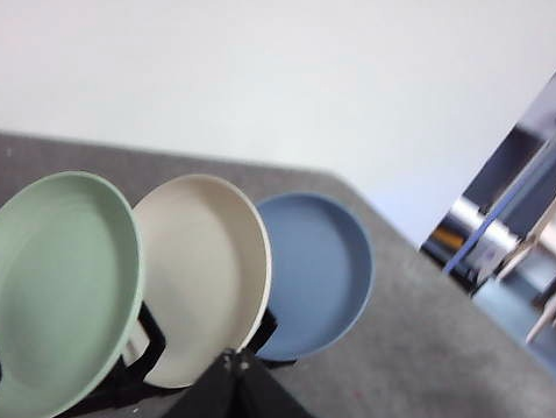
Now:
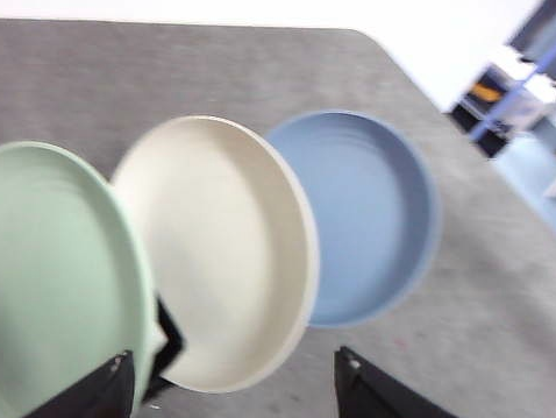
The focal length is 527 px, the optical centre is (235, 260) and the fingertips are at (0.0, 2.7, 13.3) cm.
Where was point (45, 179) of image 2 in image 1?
[74, 204]
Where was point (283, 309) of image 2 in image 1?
[244, 321]
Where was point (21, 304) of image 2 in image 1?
[40, 297]
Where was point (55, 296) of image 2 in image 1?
[68, 289]
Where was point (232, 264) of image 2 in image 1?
[207, 287]
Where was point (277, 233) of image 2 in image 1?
[243, 262]
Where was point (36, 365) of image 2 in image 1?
[46, 341]
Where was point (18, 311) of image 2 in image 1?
[36, 302]
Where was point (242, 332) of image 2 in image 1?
[212, 336]
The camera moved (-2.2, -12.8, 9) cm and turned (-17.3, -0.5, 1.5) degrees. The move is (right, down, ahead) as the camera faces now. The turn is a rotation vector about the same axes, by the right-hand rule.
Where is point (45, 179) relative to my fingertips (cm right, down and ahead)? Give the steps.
Same point in image 1: (74, 204)
Lens distortion: small
Corrected for the turn = (74, 204) rotated by (17.3, 0.5, -1.5) degrees = (62, 37)
Parallax in y = 37 - 179 = -142 px
Pixels from centre = 37 - 260 = -223 px
Depth = (focal length * move down - pixels from centre * move ahead) / parallax = (527 * (-12.8) - (-223) * 9) / (-142) = (-6745.6 - (-2007)) / (-142) = -4738.6 / (-142) = 33.4 cm
Right of the camera = (x - centre x) * depth / focal length = (45 - 235) * 33.4 / 527 = -12.0 cm
Down from the camera = (y - centre y) * depth / focal length = (179 - 260) * 33.4 / 527 = -5.1 cm
From the fingertips = (right, down, depth) - fingertips = (-12.0, -5.1, 33.4) - (0.0, 2.7, 13.3) = (-12.0, -7.8, 20.1) cm
Between the fingers? no
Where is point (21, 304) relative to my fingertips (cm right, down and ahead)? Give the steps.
Same point in image 1: (40, 297)
Lens distortion: small
Corrected for the turn = (40, 297) rotated by (17.3, 0.5, -1.5) degrees = (40, 141)
Parallax in y = 141 - 304 = -163 px
Pixels from centre = 141 - 260 = -119 px
Depth = (focal length * move down - pixels from centre * move ahead) / parallax = (527 * (-12.8) - (-119) * 9) / (-163) = (-6745.6 - (-1071)) / (-163) = -5674.6 / (-163) = 34.8 cm
Right of the camera = (x - centre x) * depth / focal length = (21 - 235) * 34.8 / 527 = -14.1 cm
Down from the camera = (y - centre y) * depth / focal length = (304 - 260) * 34.8 / 527 = 2.9 cm
From the fingertips = (right, down, depth) - fingertips = (-14.1, 2.9, 34.8) - (0.0, 2.7, 13.3) = (-14.1, 0.2, 21.5) cm
Between the fingers? no
